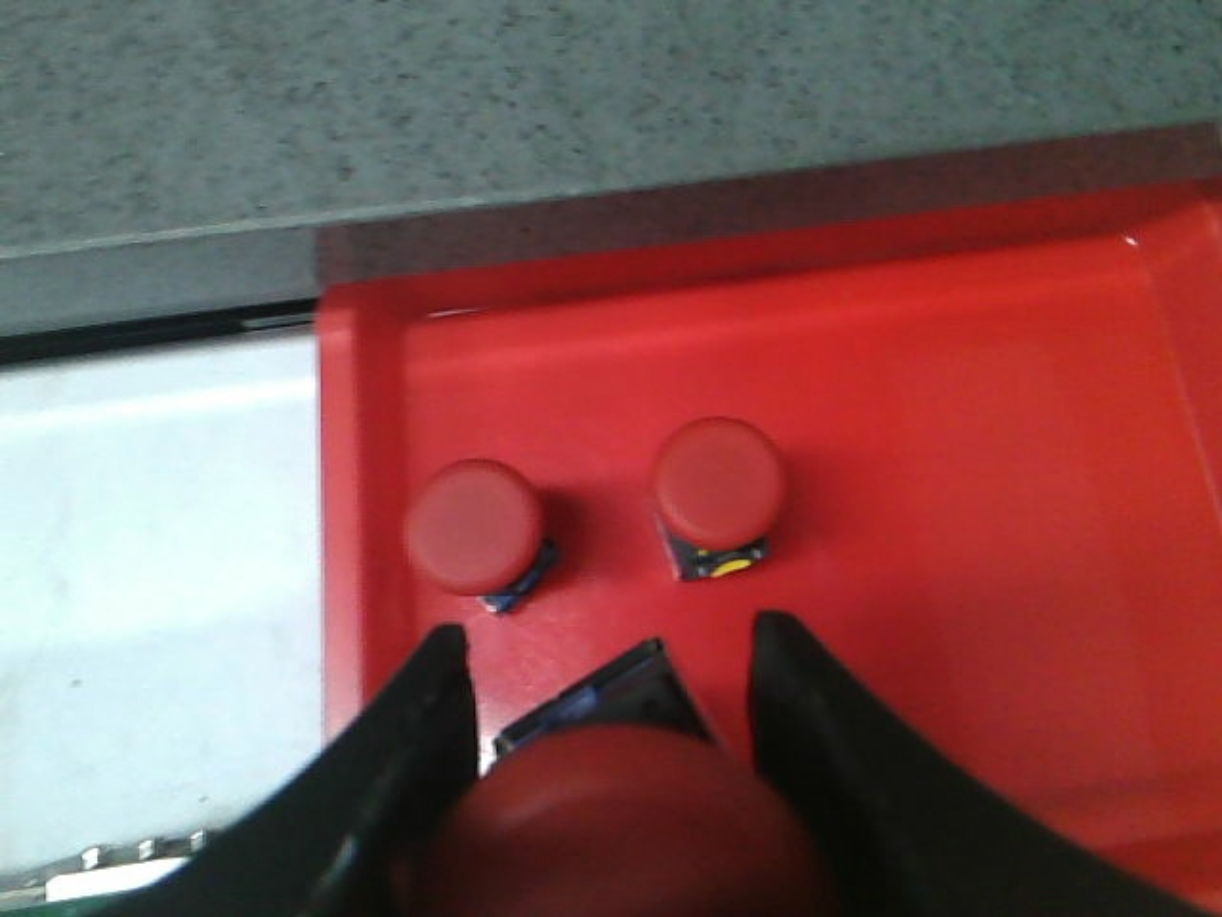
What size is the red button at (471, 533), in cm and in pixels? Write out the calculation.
Real size ≈ 3.7 cm
Edges: (438, 584), (514, 470)
Apparent size = √((514 - 438)² + (584 - 470)²) = 137 px
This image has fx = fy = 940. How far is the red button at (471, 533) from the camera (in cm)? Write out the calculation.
Distance = focal length · real size / apparent size = 940 · 3.7 / 137 = 25.4 cm
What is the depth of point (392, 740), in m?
0.085
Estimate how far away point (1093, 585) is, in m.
0.323
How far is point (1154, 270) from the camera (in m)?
0.352
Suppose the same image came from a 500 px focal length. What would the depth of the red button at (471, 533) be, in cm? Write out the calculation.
Distance = focal length · real size / apparent size = 500 · 3.7 / 137 = 13.5 cm
